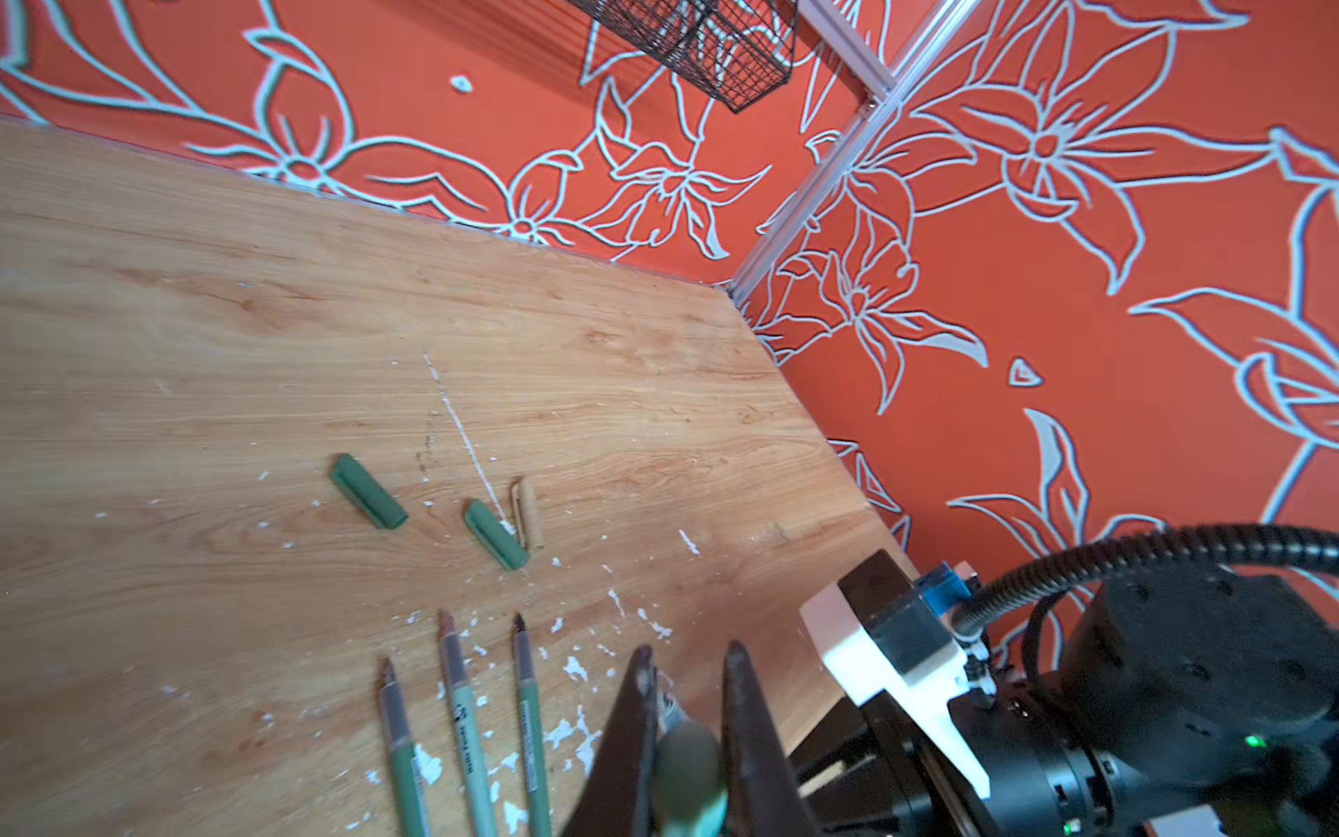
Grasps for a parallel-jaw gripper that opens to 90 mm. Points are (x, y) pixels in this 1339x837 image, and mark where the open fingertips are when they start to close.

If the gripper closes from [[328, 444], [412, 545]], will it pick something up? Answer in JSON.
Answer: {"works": true}

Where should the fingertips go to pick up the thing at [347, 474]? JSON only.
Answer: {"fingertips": [[324, 446], [414, 543]]}

